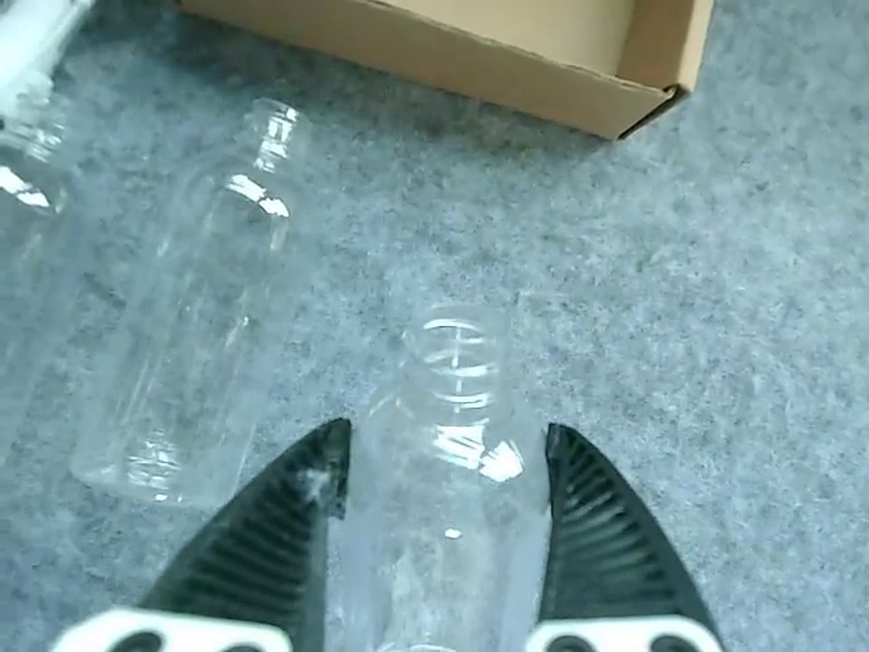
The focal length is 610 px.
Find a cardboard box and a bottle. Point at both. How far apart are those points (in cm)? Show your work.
Cardboard box: pixel (486, 60), depth ≈ 17.7 cm
Bottle: pixel (185, 372), depth ≈ 18.8 cm
Offset in the image plane ≈ 12.9 cm
Depth offset = 18.8 - 17.7 = 1.1 cm
Straight-line distance = sqrt(offset in the image plane^2 + depth offset^2) = sqrt(12.9^2 + 1.1^2) = 12.9 cm
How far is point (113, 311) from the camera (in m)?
0.185
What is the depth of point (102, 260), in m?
0.185
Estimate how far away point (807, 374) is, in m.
0.224
